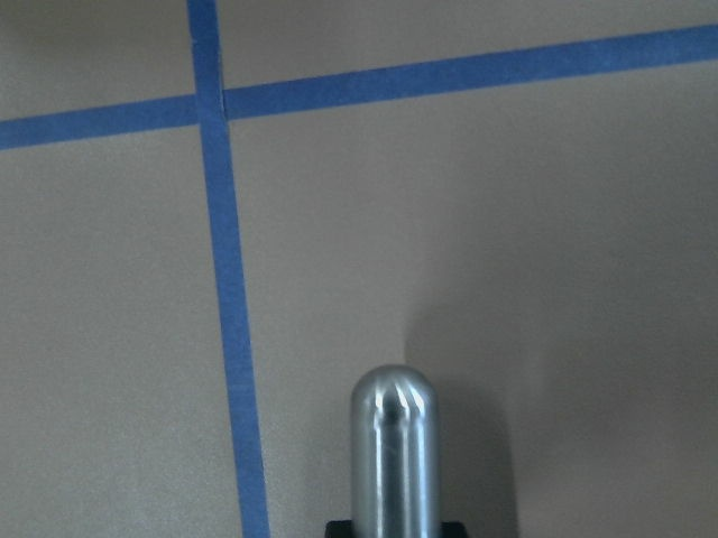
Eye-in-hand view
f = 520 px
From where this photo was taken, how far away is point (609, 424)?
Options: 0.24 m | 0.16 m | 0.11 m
0.16 m
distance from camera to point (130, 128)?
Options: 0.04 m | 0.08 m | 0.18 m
0.18 m
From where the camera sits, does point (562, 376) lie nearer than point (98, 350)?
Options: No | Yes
Yes
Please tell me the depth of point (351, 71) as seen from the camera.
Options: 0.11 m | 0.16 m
0.16 m
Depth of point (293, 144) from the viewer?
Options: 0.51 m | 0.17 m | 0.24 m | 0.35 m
0.17 m
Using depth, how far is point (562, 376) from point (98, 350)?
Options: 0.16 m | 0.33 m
0.16 m
